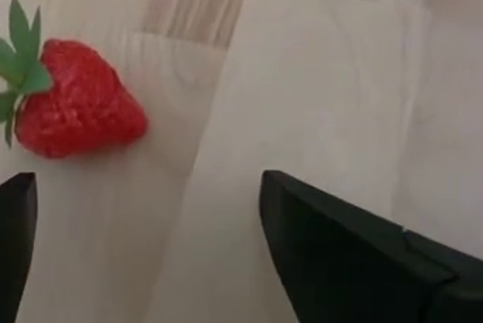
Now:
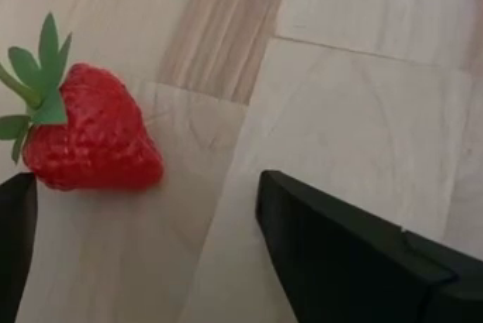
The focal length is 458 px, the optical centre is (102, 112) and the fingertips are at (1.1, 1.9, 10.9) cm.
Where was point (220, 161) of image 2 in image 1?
[203, 99]
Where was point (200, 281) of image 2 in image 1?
[184, 225]
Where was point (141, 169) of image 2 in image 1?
[127, 122]
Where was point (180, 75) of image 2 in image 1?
[165, 23]
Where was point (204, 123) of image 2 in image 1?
[188, 66]
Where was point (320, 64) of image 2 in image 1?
[294, 7]
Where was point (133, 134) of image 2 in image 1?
[113, 92]
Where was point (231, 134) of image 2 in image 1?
[213, 75]
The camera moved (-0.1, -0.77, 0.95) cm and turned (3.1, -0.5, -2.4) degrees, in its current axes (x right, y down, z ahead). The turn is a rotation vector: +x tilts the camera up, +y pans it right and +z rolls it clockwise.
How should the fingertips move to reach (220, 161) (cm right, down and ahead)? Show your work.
Match in image 1: (203, 99)
Lens distortion: small
Corrected for the turn = (203, 99) rotated by (-3.1, 0.5, 2.4) degrees = (207, 128)
Shift in y = 128 - 161 = -33 px
Pixels from centre = 128 - 112 = 16 px
Depth = (focal length × move down - pixels from centre × move ahead) / shift = (458 × (-0.77) - 16 × 0.95) / (-33) = (-352.66 - 15.2) / (-33) = -367.86 / (-33) = 11.1 cm
Right of the camera = (x - centre x) × depth / focal length = (220 - 102) × 11.1 / 458 = 2.9 cm
Down from the camera = (y - centre y) × depth / focal length = (161 - 112) × 11.1 / 458 = 1.2 cm
From the fingertips = (right, down, depth) - fingertips = (2.9, 1.2, 11.1) - (1.1, 1.9, 10.9) = (1.8, -0.7, 0.2) cm
Between the fingers? maybe
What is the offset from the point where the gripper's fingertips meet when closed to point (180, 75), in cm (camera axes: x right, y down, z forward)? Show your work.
Match in image 1: (165, 23)
Lens distortion: small
Corrected for the turn = (165, 23) rotated by (-3.1, 0.5, 2.4) degrees = (172, 51)
Shift in y = 51 - 75 = -24 px
Pixels from centre = 51 - 112 = -61 px
Depth = (focal length × move down - pixels from centre × move ahead) / shift = (458 × (-0.77) - (-61) × 0.95) / (-24) = (-352.66 - (-57.95)) / (-24) = -294.71 / (-24) = 12.3 cm
Right of the camera = (x - centre x) × depth / focal length = (180 - 102) × 12.3 / 458 = 2.1 cm
Down from the camera = (y - centre y) × depth / focal length = (75 - 112) × 12.3 / 458 = -1.0 cm
From the fingertips = (right, down, depth) - fingertips = (2.1, -1.0, 12.3) - (1.1, 1.9, 10.9) = (1.0, -2.9, 1.4) cm
Between the fingers? no
